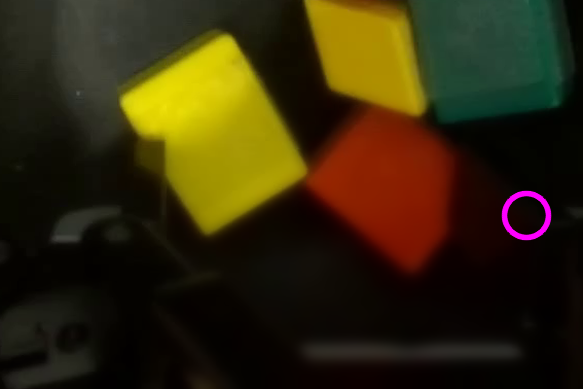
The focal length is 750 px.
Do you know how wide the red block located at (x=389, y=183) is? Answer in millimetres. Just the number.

29

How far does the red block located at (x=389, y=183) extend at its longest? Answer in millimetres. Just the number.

42

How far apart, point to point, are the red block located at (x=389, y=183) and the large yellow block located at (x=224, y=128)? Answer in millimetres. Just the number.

40

